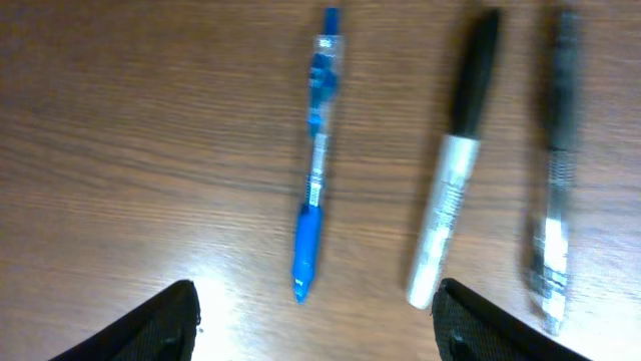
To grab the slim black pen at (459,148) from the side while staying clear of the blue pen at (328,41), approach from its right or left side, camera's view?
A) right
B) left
A)
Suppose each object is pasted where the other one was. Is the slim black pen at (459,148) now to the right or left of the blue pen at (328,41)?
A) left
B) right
A)
